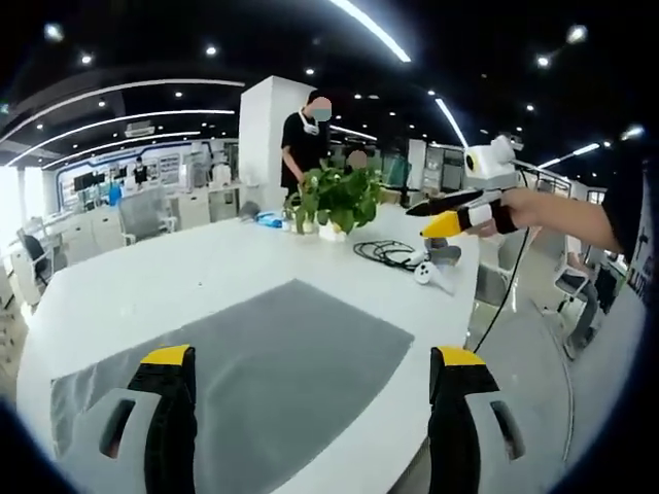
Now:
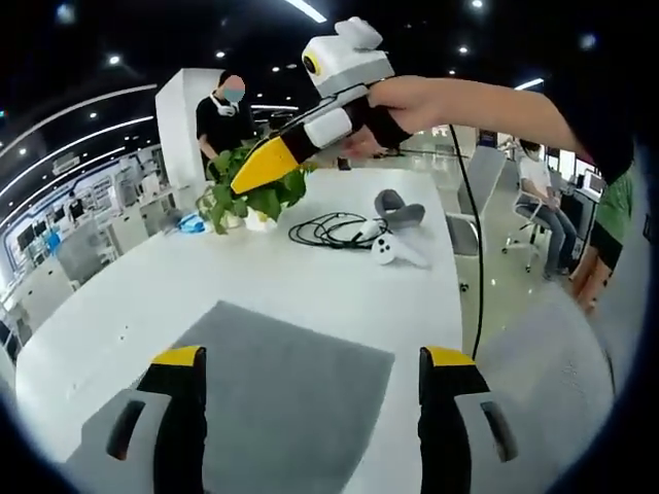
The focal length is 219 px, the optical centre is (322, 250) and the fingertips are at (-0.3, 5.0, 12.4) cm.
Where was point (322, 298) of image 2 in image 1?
[372, 294]
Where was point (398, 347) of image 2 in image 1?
[418, 334]
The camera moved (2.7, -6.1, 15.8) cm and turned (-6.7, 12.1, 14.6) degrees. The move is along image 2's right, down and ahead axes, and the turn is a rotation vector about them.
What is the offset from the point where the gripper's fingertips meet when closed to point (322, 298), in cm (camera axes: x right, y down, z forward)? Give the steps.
In image 1: (372, 294)
Lens distortion: small
Without the rotation = (372, 294) rotated by (6.7, -12.1, -14.6) degrees = (331, 260)
Disparity in y = 260 − 298 = -38 px
Pixels from centre = 260 − 250 = 10 px
Depth = (focal length × move down − pixels from centre × move ahead) / disparity = (219 × (-6.1) − 10 × 15.8) / (-38) = (-1335.9 − 158) / (-38) = -1493.9 / (-38) = 39.3 cm
Right of the camera ≈ 0.1 cm
Down from the camera ≈ 8.9 cm
Offset = (right, down, depth) − fingertips = (0.1, 8.9, 39.3) − (-0.3, 5.0, 12.4) = (0.4, 3.9, 26.9) cm
Would the fingertips close on that exact spot? no
